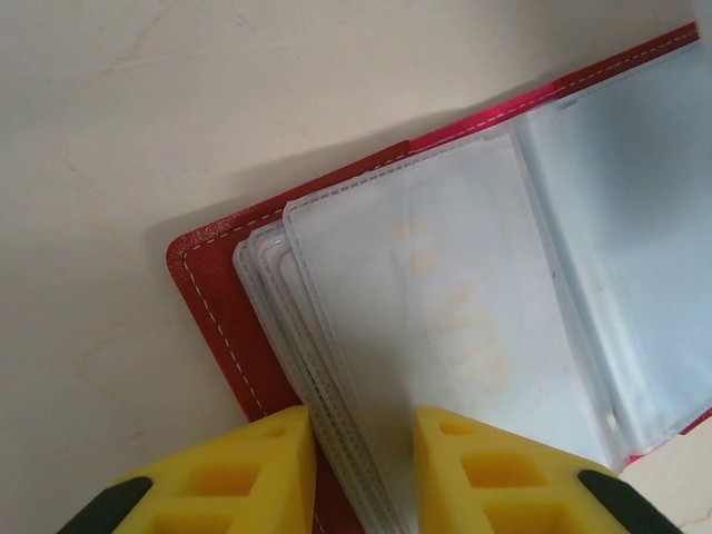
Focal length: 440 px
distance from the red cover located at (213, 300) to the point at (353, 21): 70 mm
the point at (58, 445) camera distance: 86 mm
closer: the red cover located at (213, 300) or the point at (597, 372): the red cover located at (213, 300)
